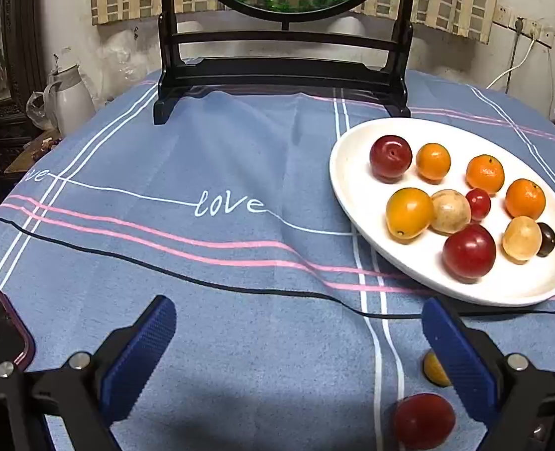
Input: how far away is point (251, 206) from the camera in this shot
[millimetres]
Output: Roughly 235 millimetres
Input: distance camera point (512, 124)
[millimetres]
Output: Roughly 392 millimetres
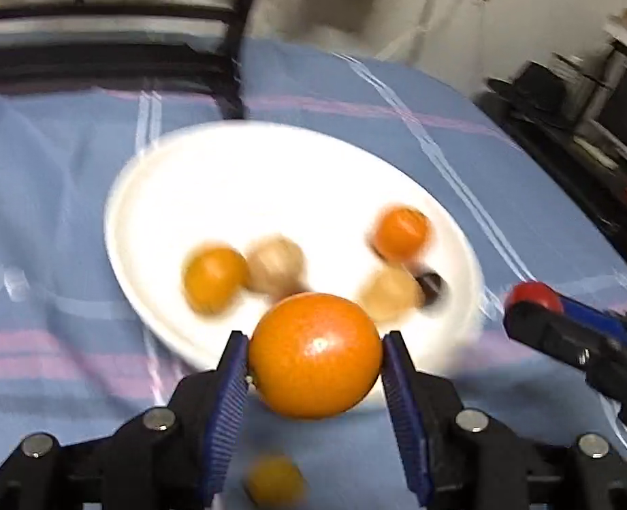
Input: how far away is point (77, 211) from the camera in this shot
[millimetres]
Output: Roughly 259 millimetres
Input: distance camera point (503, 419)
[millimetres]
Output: Roughly 238 millimetres
